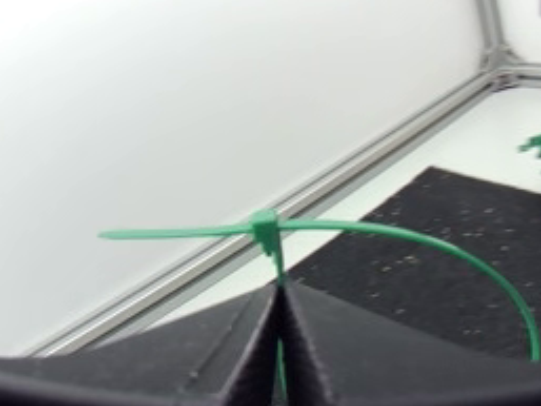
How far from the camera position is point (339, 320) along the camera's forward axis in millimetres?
80

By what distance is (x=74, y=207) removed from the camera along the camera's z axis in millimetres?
545

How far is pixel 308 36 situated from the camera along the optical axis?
657 millimetres

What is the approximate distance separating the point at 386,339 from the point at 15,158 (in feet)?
1.747

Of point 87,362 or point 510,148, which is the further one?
point 510,148

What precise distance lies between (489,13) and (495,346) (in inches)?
27.74

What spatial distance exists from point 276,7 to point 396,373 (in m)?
0.637

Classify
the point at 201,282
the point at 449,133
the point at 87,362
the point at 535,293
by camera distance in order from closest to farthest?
the point at 87,362, the point at 535,293, the point at 201,282, the point at 449,133

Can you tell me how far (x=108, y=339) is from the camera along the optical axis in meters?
0.552

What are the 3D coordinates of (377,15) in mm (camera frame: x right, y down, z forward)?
(174, -302, 716)

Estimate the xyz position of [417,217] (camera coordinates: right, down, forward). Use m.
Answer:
(0.180, 0.020, 0.564)

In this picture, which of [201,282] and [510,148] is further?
[510,148]

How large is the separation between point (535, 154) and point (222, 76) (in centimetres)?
45.3

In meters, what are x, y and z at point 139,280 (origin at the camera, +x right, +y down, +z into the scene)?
(-0.170, 0.103, 0.604)

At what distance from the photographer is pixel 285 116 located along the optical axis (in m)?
0.671

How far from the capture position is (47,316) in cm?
55.4

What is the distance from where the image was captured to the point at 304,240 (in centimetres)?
63.1

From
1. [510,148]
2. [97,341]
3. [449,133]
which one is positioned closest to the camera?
[97,341]

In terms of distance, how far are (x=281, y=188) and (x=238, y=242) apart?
0.113 m

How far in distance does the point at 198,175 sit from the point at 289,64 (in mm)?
203

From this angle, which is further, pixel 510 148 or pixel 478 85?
pixel 478 85

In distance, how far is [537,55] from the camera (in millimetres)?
795

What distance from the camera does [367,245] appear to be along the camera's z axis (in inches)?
21.82
